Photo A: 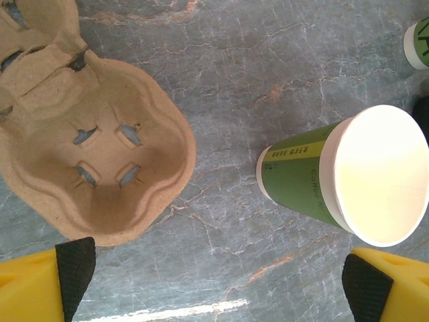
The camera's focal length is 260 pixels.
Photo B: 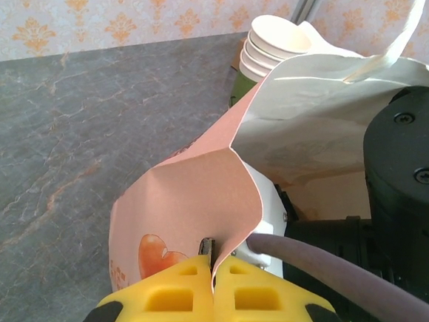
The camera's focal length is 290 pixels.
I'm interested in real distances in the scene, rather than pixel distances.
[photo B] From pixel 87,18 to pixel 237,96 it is 28.2 cm.
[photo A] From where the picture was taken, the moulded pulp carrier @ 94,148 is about 20.1 cm away.
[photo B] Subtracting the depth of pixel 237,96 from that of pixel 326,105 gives -33.6 cm.
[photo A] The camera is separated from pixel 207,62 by 24.0 cm.
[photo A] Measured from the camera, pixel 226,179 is 24.4 cm away.
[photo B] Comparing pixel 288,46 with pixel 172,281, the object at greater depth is pixel 288,46.
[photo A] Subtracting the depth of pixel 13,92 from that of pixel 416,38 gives 17.9 cm.
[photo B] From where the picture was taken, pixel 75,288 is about 28.5 cm away.
